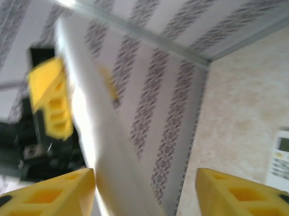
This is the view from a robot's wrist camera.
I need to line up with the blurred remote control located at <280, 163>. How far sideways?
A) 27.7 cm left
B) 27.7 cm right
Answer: B
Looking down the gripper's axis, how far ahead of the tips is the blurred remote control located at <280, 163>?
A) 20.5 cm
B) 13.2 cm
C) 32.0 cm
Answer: A
